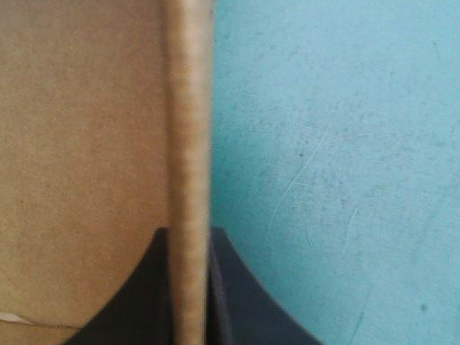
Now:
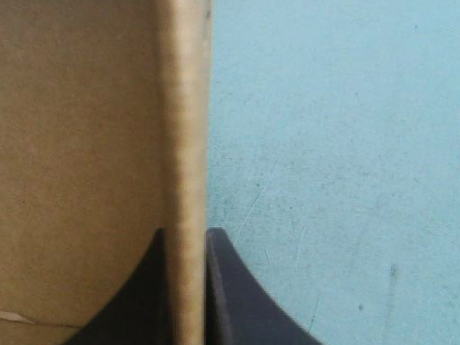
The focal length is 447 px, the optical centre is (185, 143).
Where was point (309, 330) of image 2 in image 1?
[356, 329]
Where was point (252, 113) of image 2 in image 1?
[298, 70]
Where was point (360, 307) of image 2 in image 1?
[423, 307]
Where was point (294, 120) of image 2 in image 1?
[350, 77]
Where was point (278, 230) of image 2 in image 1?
[323, 209]
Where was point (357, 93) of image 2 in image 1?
[434, 43]
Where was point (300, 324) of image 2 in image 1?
[345, 321]
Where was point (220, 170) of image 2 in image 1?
[256, 136]
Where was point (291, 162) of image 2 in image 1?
[344, 129]
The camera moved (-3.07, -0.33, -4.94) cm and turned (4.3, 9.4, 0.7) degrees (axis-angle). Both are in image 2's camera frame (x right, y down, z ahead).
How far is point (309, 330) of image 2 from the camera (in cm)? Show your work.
In image 1: (356, 329)
Lens distortion: small
With the camera's turn undone = (356, 329) rotated by (-4.3, -9.4, -0.7) degrees = (283, 358)
Shift in y = 358 - 330 = 28 px
Pixels from centre = 358 - 143 = 215 px
Depth = (focal length × move down - pixels from centre × move ahead) / shift = (447 × (-0.33) - 215 × (-4.94)) / 28 = (-147.51 - (-1062.1)) / 28 = 914.59 / 28 = 32.7 cm
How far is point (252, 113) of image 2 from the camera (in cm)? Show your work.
In image 1: (298, 70)
Lens distortion: small
With the camera's turn undone = (298, 70) rotated by (-4.3, -9.4, -0.7) degrees = (221, 105)
Shift in x = 221 - 252 = -31 px
Pixels from centre = 221 - 185 = 36 px
Depth = (focal length × move right - pixels from centre × move ahead) / shift = (447 × (-3.07) - 36 × (-4.94)) / (-31) = (-1372.29 - (-177.84)) / (-31) = -1194.45 / (-31) = 38.5 cm
